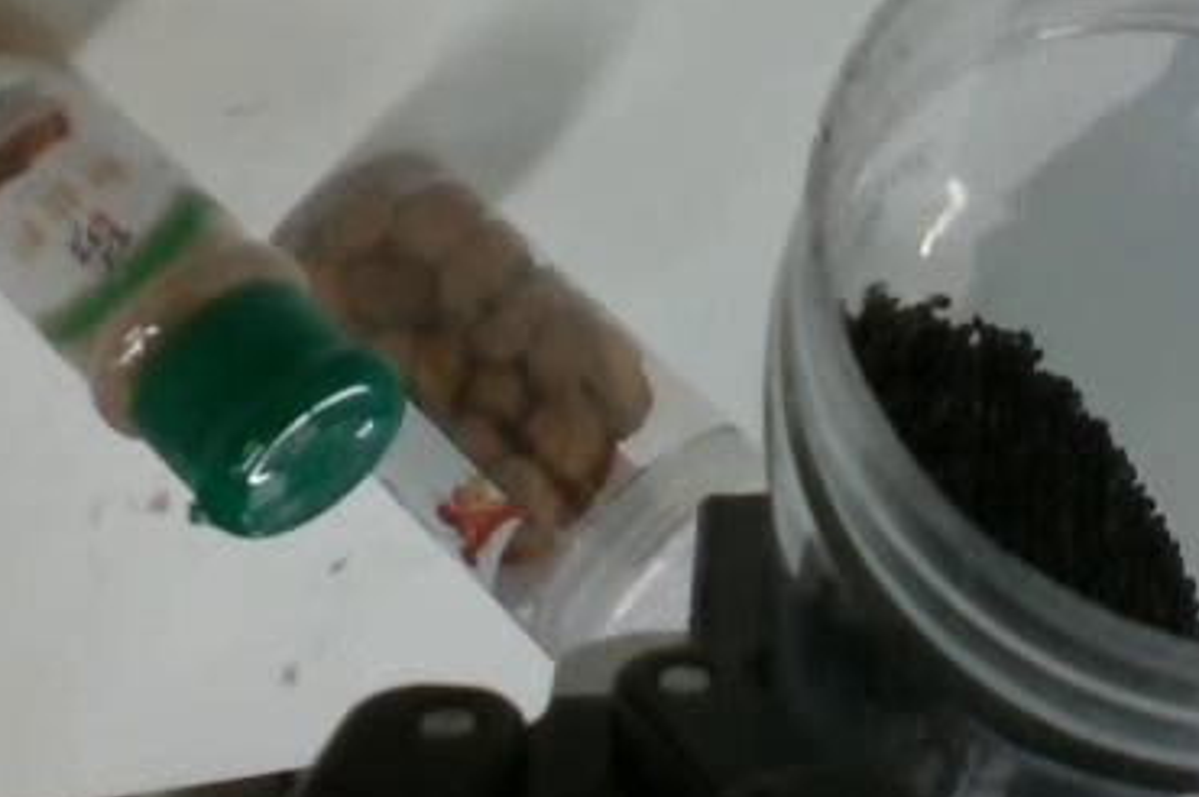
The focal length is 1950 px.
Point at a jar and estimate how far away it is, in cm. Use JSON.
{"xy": [196, 335], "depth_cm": 29.2}
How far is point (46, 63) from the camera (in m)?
0.322
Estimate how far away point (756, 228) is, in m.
0.617
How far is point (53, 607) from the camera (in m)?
0.465
